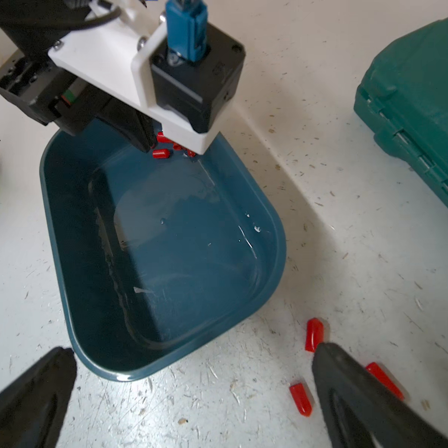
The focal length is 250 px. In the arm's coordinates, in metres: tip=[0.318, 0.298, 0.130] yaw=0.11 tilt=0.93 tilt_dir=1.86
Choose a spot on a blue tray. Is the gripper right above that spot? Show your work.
Blue tray: at (166, 232)
Going straight down, the gripper lands at: (224, 355)
Error right in the image ≈ -0.053 m
Error up in the image ≈ 0.104 m
Image right, in the arm's axes = (cos(yaw), sin(yaw)) = (cos(0.11), sin(0.11)) = (0.994, 0.110)
Image up, in the arm's axes = (-sin(yaw), cos(yaw)) = (-0.110, 0.994)
Move = error right * image right + error up * image up = -0.053 * (0.994, 0.110) + 0.104 * (-0.110, 0.994) = (-0.064, 0.098) m
New position = tip + move = (0.318, 0.298) + (-0.064, 0.098) = (0.254, 0.396) m
Distance to move = sqrt((-0.064)^2 + 0.098^2) = 0.117 m
Lined up (within 0.02 m)? 0.117 >= 0.02, so no
